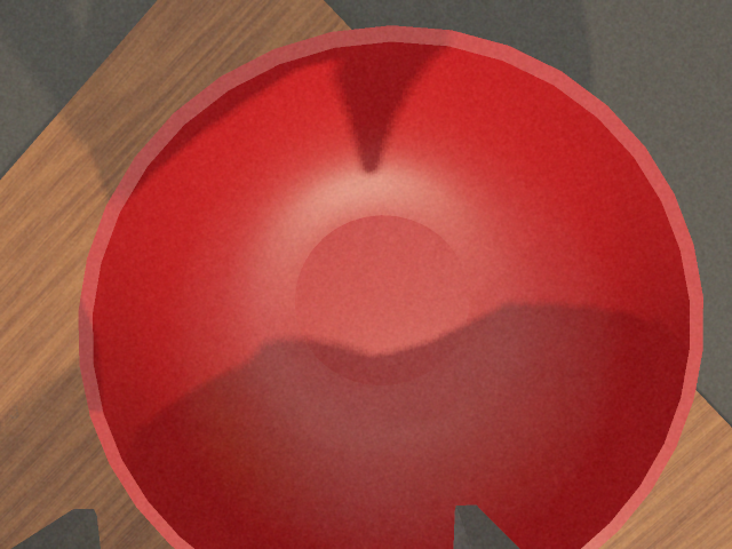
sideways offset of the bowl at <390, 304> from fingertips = Right 25 mm.
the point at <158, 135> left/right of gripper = Left.
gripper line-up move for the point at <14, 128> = Left 85 mm, then up 77 mm.
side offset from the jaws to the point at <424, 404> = Right 36 mm.
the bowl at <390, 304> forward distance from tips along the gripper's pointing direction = 75 mm.
